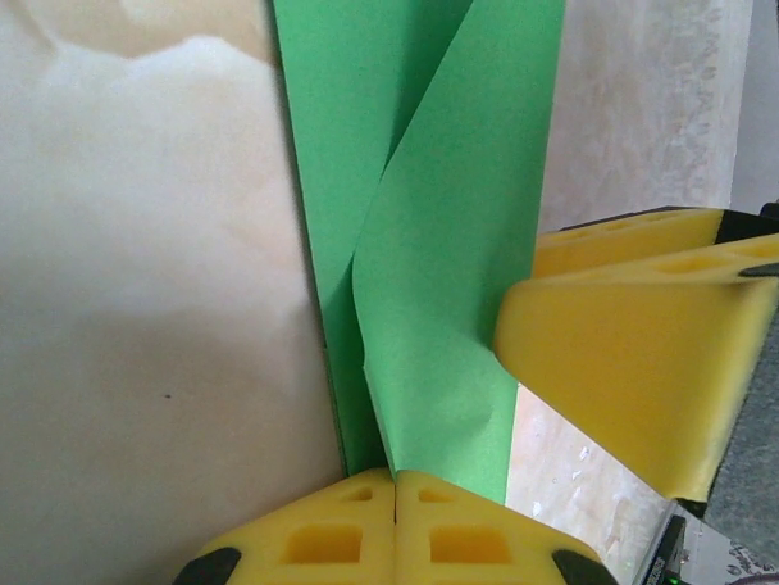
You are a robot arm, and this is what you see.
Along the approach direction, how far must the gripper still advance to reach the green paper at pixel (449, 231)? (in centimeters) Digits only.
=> 1.9
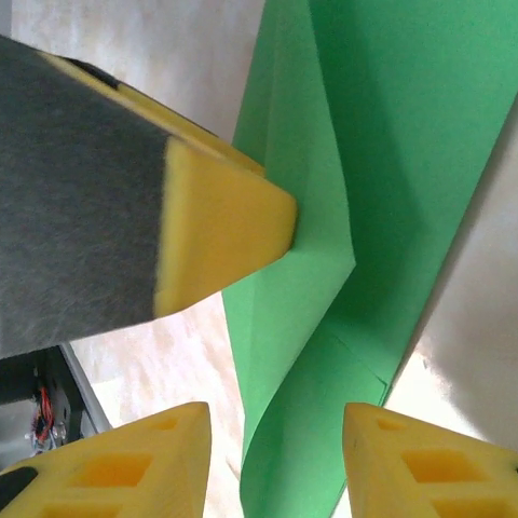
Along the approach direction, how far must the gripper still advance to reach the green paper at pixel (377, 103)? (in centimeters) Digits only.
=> 5.1
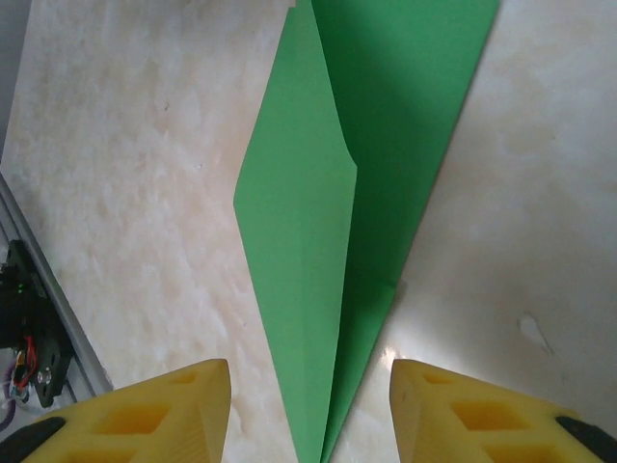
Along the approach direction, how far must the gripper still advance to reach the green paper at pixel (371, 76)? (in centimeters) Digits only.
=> 8.9
